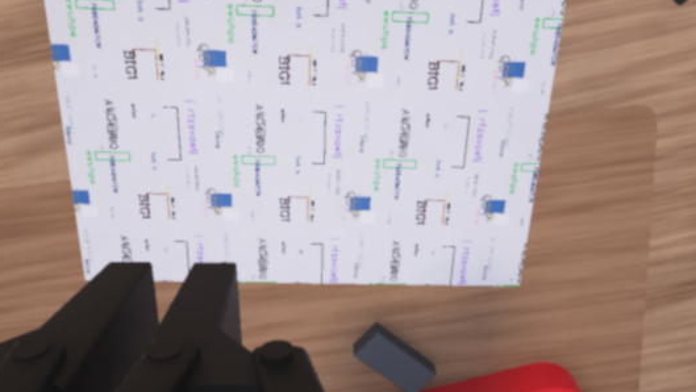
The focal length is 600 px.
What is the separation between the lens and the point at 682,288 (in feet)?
1.399

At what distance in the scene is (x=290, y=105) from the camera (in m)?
0.371

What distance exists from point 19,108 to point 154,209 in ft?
0.321

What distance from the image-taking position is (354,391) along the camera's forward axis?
1.473 feet

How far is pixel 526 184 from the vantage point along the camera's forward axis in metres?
0.393

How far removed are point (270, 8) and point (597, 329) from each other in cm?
31.8

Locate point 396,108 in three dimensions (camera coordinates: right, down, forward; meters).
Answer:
(0.030, -0.054, 0.373)

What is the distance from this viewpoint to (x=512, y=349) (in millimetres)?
440

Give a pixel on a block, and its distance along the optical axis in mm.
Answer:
[394,359], 422 mm

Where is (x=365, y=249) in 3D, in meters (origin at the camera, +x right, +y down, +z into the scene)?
(0.012, 0.036, 0.407)

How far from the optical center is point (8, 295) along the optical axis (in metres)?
0.411

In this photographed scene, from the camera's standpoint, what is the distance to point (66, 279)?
40.8 centimetres

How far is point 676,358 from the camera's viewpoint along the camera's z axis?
448 millimetres

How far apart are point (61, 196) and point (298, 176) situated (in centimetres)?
15.0

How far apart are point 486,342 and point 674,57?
22.7 cm
